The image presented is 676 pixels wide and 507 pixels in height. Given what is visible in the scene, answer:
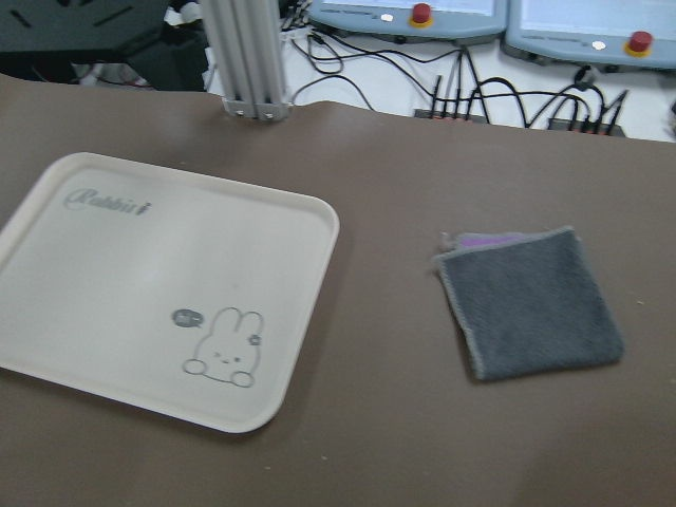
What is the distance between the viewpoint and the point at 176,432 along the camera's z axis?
373mm

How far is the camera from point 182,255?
1.479ft

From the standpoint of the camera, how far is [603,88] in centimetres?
68.3

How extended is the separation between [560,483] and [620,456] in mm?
50

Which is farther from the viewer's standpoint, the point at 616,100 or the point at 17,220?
the point at 616,100

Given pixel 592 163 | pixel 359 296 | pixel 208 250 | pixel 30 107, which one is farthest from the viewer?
pixel 30 107

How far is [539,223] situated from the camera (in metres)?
0.46

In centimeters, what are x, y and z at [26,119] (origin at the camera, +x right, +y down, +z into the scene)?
(-35.2, -14.9, 54.8)

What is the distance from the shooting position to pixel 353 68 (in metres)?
0.72

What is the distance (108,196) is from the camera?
1.598ft

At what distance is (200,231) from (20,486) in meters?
0.24

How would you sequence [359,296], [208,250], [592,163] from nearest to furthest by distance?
[359,296] → [208,250] → [592,163]

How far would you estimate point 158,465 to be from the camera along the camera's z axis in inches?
14.24

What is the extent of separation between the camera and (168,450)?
0.37 meters

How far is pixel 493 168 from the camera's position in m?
0.49

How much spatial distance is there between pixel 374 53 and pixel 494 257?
0.44 m

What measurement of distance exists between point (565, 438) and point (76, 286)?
42.4cm

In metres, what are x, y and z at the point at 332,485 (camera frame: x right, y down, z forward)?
(-0.005, 0.168, 0.351)

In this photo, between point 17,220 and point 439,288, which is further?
point 17,220

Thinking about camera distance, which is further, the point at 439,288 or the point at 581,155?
the point at 581,155

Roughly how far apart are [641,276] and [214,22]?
43.7 cm

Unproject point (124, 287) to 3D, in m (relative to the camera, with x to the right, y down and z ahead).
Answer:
(-0.192, 0.032, 0.436)

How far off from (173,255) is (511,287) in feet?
0.99
